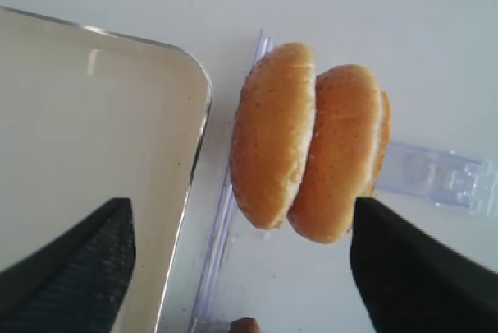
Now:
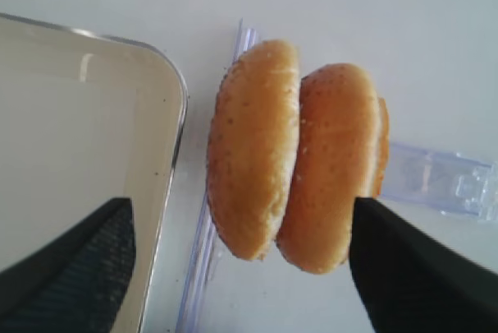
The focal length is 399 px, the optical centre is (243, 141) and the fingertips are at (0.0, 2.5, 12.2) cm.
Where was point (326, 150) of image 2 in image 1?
[336, 133]
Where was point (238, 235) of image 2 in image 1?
[259, 201]
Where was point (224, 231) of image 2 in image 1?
[246, 199]
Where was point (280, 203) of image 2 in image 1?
[298, 171]
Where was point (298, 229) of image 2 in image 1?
[310, 202]
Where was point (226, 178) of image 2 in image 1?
[253, 151]
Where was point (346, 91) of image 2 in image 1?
[354, 85]
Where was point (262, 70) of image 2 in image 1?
[284, 64]
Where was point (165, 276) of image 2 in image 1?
[184, 259]
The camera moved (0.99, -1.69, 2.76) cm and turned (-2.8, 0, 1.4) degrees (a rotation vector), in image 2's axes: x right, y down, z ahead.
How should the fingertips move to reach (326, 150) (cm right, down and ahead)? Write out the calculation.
Match in image 1: (336, 133)
Lens distortion: small
Corrected for the turn = (336, 133) rotated by (2.8, 0, -1.4) degrees = (336, 111)
Shift in y = 111 - 150 = -39 px
Pixels from centre = 111 - 141 = -30 px
Depth = (focal length × move down - pixels from centre × move ahead) / shift = (399 × (-1.69) - (-30) × 2.76) / (-39) = (-674.31 - (-82.8)) / (-39) = -591.51 / (-39) = 15.2 cm
Right of the camera = (x - centre x) × depth / focal length = (326 - 243) × 15.2 / 399 = 3.2 cm
Down from the camera = (y - centre y) × depth / focal length = (150 - 141) × 15.2 / 399 = 0.3 cm
Offset = (right, down, depth) - fingertips = (3.2, 0.3, 15.2) - (0.0, 2.5, 12.2) = (3.2, -2.2, 3.0) cm
Is that point where the fingertips would close? no
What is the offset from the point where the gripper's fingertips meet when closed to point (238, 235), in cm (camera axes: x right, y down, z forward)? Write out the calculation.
Match in image 1: (259, 201)
Lens distortion: small
Corrected for the turn = (259, 201) rotated by (2.8, 0, -1.4) degrees = (260, 181)
Shift in y = 181 - 235 = -54 px
Pixels from centre = 181 - 141 = 40 px
Depth = (focal length × move down - pixels from centre × move ahead) / shift = (399 × (-1.69) - 40 × 2.76) / (-54) = (-674.31 - 110.4) / (-54) = -784.71 / (-54) = 14.5 cm
Right of the camera = (x - centre x) × depth / focal length = (238 - 243) × 14.5 / 399 = -0.2 cm
Down from the camera = (y - centre y) × depth / focal length = (235 - 141) × 14.5 / 399 = 3.4 cm
Offset = (right, down, depth) - fingertips = (-0.2, 3.4, 14.5) - (0.0, 2.5, 12.2) = (-0.2, 0.9, 2.3) cm
Is that point where the fingertips would close? no
